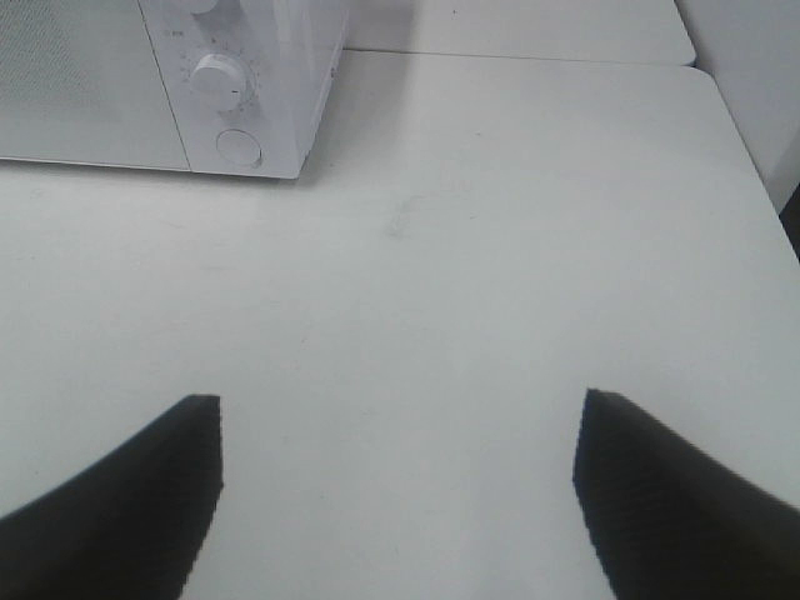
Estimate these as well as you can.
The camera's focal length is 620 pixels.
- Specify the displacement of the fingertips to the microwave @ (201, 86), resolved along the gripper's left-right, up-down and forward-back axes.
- Left: 13.4 centimeters, up: 3.9 centimeters, forward: 36.8 centimeters.
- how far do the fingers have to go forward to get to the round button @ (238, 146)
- Around 41.0 centimeters.
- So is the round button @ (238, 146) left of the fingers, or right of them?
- Left.
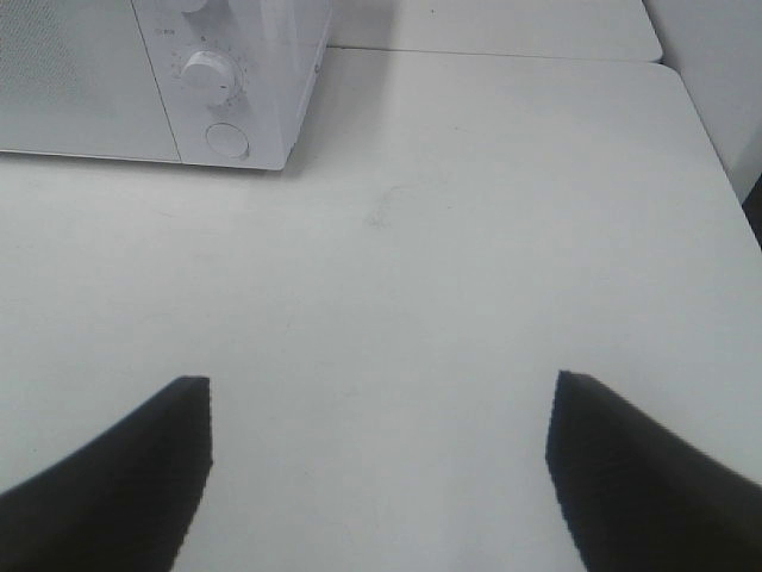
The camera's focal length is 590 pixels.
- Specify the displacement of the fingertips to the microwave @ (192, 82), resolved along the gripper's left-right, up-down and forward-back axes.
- Left: 13.4 centimeters, up: 3.9 centimeters, forward: 36.7 centimeters.
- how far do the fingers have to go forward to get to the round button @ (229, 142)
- Around 41.1 centimeters.
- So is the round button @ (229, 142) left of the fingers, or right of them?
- Left.
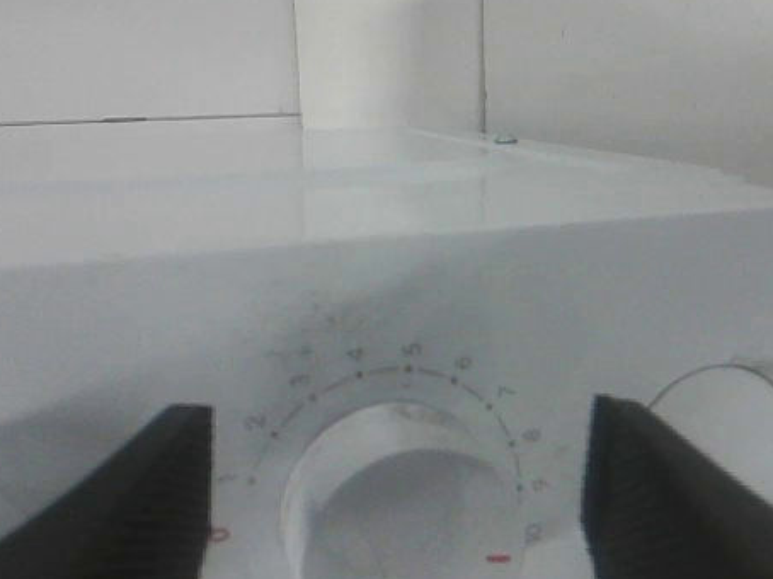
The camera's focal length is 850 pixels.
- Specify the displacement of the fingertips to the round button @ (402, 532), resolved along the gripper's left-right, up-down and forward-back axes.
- Right: 0.1 centimeters, down: 1.5 centimeters, forward: 0.4 centimeters.
